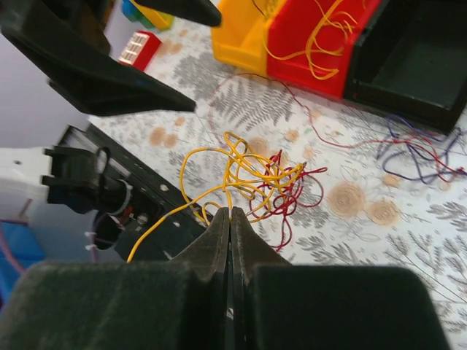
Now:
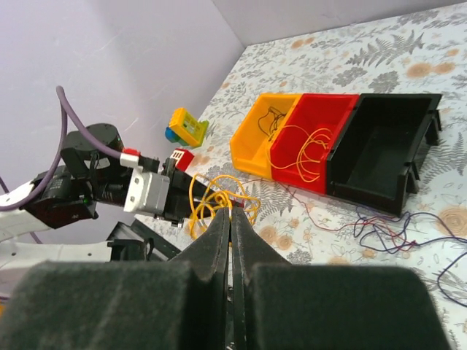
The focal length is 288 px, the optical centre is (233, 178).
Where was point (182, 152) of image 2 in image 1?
[146, 36]
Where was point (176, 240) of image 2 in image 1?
[140, 151]
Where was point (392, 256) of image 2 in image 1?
[423, 186]
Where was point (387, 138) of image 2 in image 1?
[439, 20]
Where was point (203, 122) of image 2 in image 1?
out of view
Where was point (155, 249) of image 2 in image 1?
[112, 160]
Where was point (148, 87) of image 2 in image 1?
out of view
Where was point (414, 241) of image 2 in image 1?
[460, 169]
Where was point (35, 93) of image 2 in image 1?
out of view
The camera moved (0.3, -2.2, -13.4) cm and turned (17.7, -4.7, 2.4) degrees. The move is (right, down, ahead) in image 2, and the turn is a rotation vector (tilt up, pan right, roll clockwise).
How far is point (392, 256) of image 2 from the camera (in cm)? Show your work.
In image 1: (423, 186)
Lens distortion: small
Corrected for the turn = (423, 186) rotated by (-17.7, 4.7, -2.4) degrees = (473, 273)
Disparity in x = 473 - 392 = 81 px
Pixels from centre = 473 - 233 = 240 px
Depth = (focal length × move right - pixels from centre × move ahead) / disparity = (288 × 0.3 - 240 × (-13.4)) / 81 = (86.4 - (-3216)) / 81 = 3302.4 / 81 = 40.8 cm
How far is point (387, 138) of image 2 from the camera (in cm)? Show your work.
In image 1: (439, 20)
Lens distortion: small
Corrected for the turn = (439, 20) rotated by (-17.7, 4.7, -2.4) degrees = (445, 108)
Disparity in x = 445 - 387 = 58 px
Pixels from centre = 445 - 233 = 212 px
Depth = (focal length × move right - pixels from centre × move ahead) / disparity = (288 × 0.3 - 212 × (-13.4)) / 58 = (86.4 - (-2840.8)) / 58 = 2927.2 / 58 = 50.5 cm
